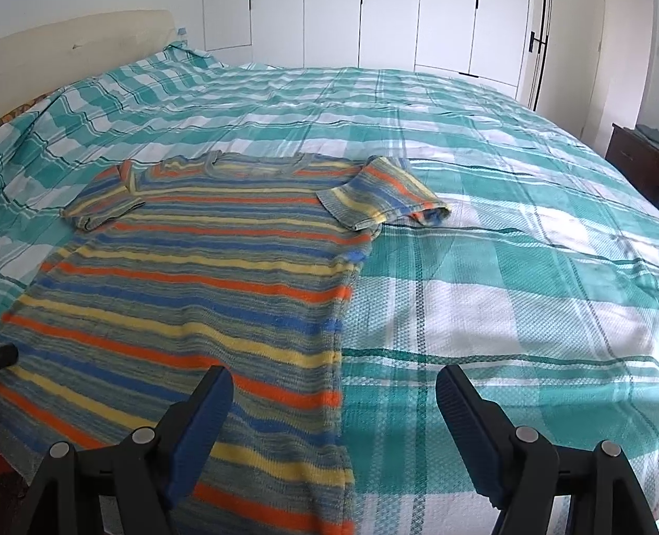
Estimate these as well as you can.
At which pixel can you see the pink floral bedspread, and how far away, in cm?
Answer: I can't find the pink floral bedspread in this picture.
